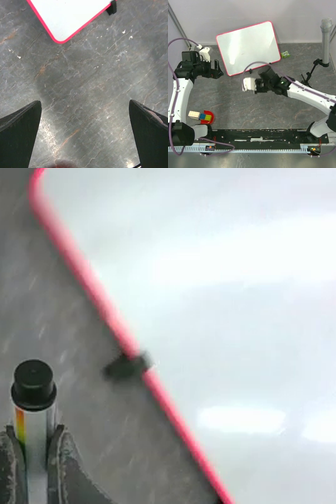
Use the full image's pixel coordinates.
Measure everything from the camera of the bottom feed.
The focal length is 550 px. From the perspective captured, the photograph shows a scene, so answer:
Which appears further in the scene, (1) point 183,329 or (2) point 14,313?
(1) point 183,329

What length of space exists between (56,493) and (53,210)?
1.144 feet

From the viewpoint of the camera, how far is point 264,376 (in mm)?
442

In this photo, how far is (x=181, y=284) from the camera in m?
0.43

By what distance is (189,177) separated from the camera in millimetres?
415

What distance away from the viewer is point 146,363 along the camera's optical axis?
1.399 ft

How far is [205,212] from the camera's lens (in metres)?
0.42

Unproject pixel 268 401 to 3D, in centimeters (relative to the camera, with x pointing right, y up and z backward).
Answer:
(7.5, -5.1, -44.5)

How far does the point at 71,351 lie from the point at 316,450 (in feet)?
0.68

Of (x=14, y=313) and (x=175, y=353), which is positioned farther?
(x=175, y=353)

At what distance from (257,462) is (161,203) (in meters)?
0.21

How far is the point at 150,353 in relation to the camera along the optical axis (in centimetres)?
43.4

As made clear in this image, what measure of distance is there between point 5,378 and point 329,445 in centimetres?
25.5

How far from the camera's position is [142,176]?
1.355 feet

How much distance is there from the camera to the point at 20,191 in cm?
42.8

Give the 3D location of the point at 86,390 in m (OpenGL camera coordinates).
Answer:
(-0.065, -0.042, -0.425)

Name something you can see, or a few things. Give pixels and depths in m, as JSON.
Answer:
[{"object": "white marker", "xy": [32, 395], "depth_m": 0.120}, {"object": "board", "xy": [335, 305], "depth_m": 0.437}]
